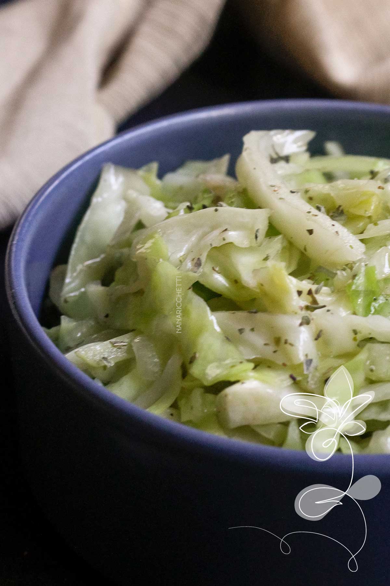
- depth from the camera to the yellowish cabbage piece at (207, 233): 327 millimetres
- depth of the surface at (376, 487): 256 millimetres
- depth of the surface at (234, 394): 283 millimetres
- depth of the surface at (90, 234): 393 millimetres
